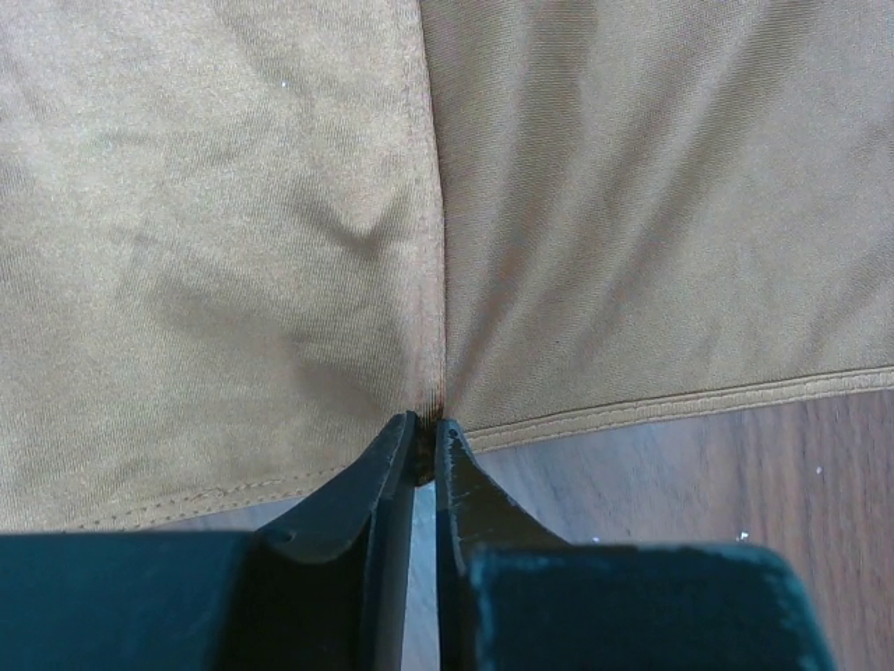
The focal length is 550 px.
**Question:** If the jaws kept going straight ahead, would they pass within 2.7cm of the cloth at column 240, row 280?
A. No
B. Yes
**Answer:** A

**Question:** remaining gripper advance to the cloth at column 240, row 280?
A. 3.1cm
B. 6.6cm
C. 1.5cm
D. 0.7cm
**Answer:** A

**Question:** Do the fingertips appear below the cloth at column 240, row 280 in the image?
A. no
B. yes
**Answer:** B

